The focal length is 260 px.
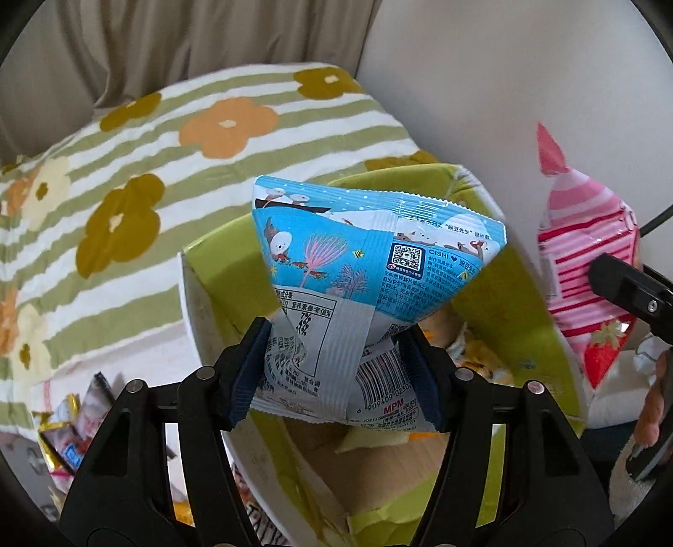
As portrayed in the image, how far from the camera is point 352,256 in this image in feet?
0.274

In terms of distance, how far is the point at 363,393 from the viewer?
0.086 meters

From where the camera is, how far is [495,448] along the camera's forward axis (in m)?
0.185

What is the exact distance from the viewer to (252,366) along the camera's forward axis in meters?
0.083

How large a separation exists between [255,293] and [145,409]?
13.2 cm

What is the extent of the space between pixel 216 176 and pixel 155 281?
0.917ft

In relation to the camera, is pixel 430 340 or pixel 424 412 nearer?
pixel 424 412

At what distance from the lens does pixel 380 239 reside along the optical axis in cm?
8.4

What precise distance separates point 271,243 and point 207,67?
3.860ft

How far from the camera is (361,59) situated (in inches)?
37.89

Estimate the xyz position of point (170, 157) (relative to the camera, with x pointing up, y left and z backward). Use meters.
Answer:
(0.264, 0.438, -0.543)

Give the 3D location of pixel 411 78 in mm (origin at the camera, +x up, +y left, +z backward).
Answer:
(676, -281, -783)

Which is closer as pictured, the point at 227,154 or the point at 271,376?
the point at 271,376

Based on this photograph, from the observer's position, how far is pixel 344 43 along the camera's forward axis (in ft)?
2.881

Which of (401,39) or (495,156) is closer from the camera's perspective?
(495,156)

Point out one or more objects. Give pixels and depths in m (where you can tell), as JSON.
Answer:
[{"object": "pink striped marshmallow bag", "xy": [585, 261]}, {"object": "green-striped flowered quilt", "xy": [147, 168], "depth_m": 0.515}, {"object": "open green box", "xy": [526, 303], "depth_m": 0.184}, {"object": "blue snack bag", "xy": [370, 236], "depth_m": 0.085}]

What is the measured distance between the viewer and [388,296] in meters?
0.081

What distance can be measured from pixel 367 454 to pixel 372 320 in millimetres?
202
